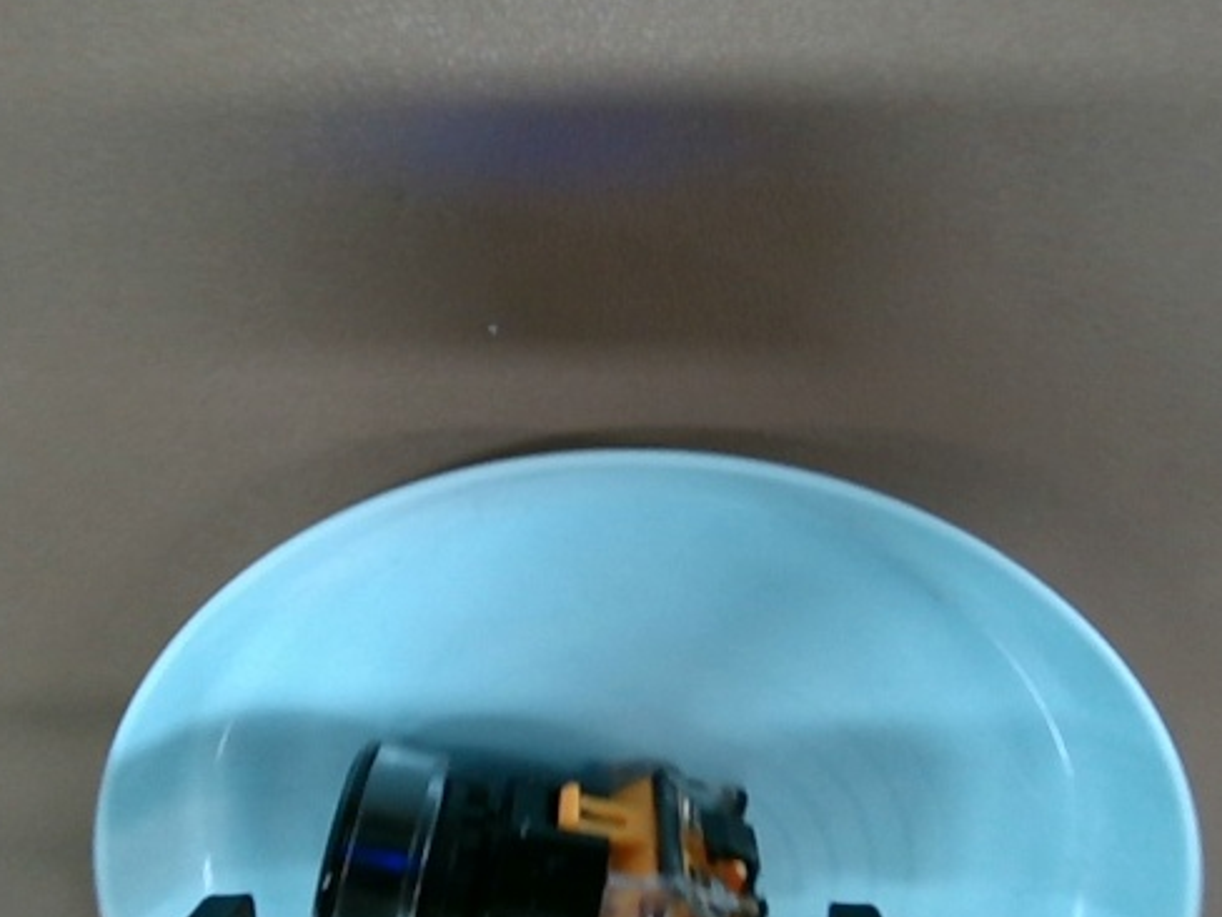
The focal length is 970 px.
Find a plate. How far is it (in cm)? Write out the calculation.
Pixel: (950, 757)
Endpoints: (98, 810), (1190, 810)
Span in the image = 1190 − 98 = 1092 px
True span ≈ 17.7 cm
Depth = focal length × true span / span in the image = 970 × 17.7 / 1092 = 15.7 cm
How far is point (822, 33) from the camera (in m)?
0.123
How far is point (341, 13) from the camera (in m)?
0.124
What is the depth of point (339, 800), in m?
0.176
